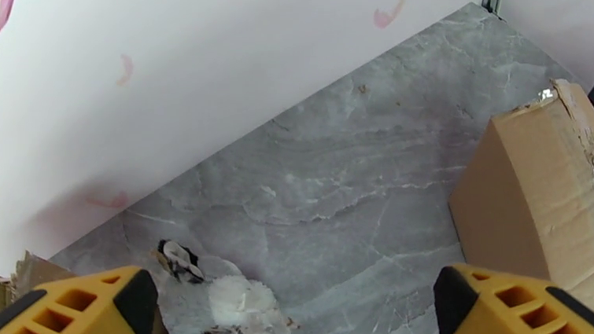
**Question:** Is the box at pixel 533,200 at a distance of more than 20 in from the gripper's fingertips, in a straight line? Write 1 for yes and 0 for no.
**Answer:** 0

**Question:** On which side of the white plush toy at pixel 225,317 does the gripper appear in the picture, right or left?
**Answer:** right

**Question:** The white plush toy at pixel 225,317 stays where it is. Does the box at pixel 533,200 need to move up or down in the image to get there?
**Answer:** down

